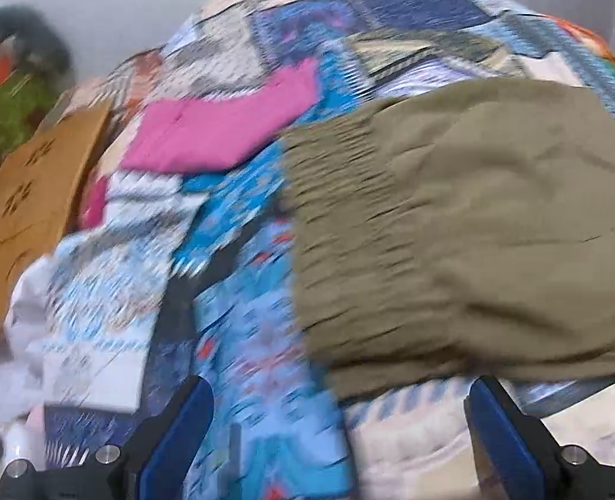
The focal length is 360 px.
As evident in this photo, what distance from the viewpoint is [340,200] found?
166 millimetres

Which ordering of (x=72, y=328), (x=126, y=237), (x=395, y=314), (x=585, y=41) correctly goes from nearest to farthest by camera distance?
(x=395, y=314) → (x=72, y=328) → (x=126, y=237) → (x=585, y=41)

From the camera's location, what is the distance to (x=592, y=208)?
0.14 meters

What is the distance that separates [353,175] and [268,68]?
0.46m

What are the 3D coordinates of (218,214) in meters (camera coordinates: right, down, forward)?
(-0.080, -0.032, 0.317)

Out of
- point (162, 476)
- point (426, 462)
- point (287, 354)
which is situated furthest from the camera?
point (287, 354)

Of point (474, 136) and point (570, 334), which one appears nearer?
point (570, 334)

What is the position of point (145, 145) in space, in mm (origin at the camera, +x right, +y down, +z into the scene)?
(-201, -132, 403)

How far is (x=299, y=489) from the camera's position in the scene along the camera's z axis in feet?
0.36

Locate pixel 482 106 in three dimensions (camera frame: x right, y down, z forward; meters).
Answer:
(0.111, -0.096, 0.202)

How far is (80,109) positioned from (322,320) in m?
0.90

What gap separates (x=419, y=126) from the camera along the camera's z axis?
198 millimetres

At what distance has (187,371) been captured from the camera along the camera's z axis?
0.23m

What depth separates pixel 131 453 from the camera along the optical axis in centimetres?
6.6

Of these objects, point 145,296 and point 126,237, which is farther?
point 126,237

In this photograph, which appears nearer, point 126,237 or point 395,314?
point 395,314

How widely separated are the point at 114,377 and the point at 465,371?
224 mm

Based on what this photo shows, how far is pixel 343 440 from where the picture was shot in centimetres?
11.8

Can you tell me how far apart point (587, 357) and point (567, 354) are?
0.033ft

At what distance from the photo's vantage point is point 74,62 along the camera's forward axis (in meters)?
1.19

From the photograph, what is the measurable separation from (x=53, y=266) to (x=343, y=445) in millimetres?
279

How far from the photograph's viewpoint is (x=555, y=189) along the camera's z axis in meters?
0.15

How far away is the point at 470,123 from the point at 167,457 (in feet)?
0.70
